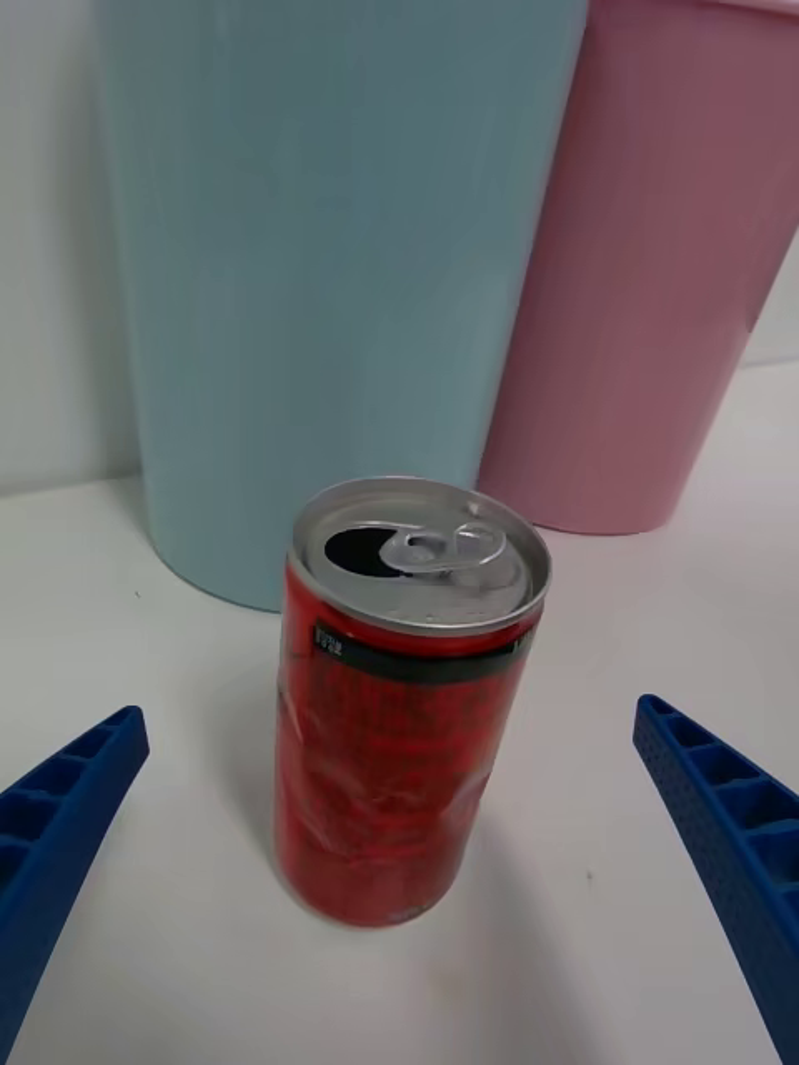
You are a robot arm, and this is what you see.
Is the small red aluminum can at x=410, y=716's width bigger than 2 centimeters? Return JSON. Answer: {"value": true}
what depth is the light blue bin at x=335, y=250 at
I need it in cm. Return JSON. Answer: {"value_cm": 19.0}
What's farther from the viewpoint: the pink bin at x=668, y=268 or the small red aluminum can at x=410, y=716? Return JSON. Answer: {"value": "pink bin"}
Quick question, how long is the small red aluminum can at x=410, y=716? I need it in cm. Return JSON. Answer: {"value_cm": 10.9}
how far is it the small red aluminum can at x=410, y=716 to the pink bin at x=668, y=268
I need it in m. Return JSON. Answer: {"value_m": 0.239}
